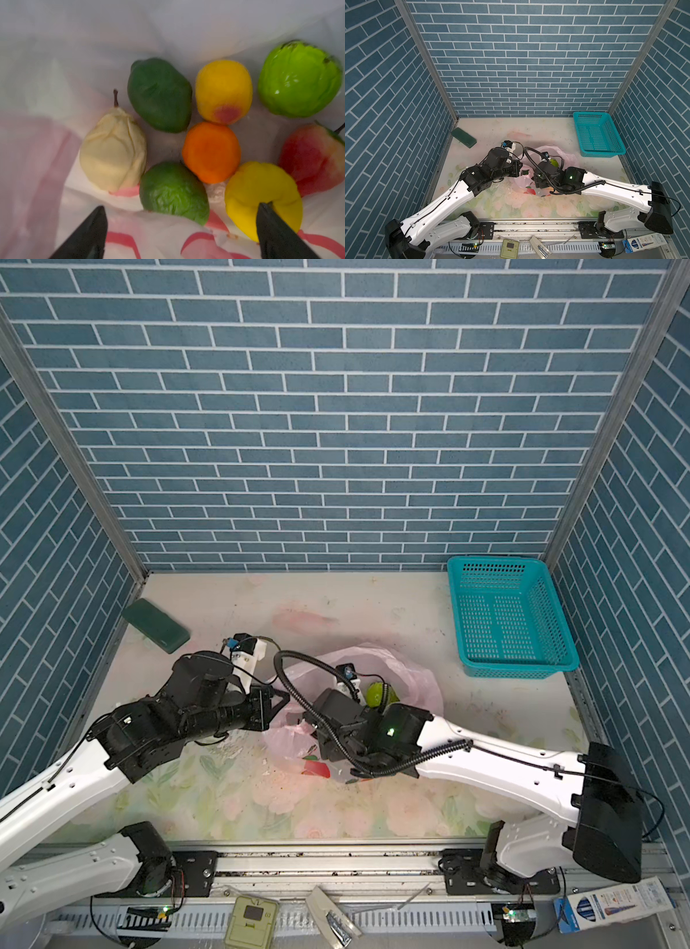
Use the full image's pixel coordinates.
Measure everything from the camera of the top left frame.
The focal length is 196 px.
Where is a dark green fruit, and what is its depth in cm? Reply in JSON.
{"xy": [158, 95], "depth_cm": 20.3}
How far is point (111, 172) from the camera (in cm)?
19.7
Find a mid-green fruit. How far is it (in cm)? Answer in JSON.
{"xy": [173, 192], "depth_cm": 19.2}
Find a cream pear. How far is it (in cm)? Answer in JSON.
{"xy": [112, 150], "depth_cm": 19.6}
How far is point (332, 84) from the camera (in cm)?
18.6
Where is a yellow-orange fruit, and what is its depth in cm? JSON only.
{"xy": [224, 90], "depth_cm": 19.5}
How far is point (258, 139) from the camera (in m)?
0.23
